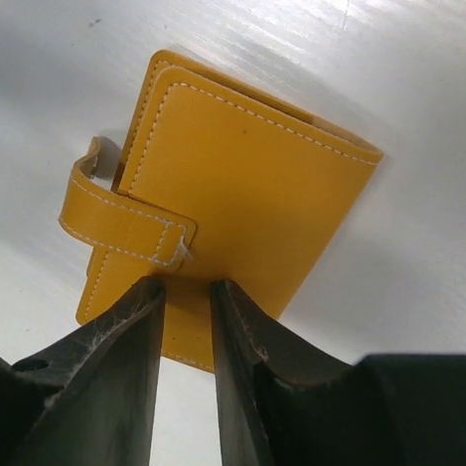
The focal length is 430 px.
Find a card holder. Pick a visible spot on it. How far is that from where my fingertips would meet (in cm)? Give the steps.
Where the fingertips would meet: at (186, 289), depth ≈ 14.9 cm
Card holder: at (241, 178), depth ≈ 13.3 cm
Ahead = object depth - fingertip depth = 13.3 - 14.9 = -1.6 cm
Right of the fingertips ≈ 1.7 cm
Down from the fingertips ≈ -3.6 cm
Distance = sqrt(ahead^2 + right^2 + down^2) = sqrt((-1.6)^2 + 1.7^2 + (-3.6)^2) = 4.3 cm
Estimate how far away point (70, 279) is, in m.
0.208
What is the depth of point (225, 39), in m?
0.143
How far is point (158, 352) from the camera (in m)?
0.150
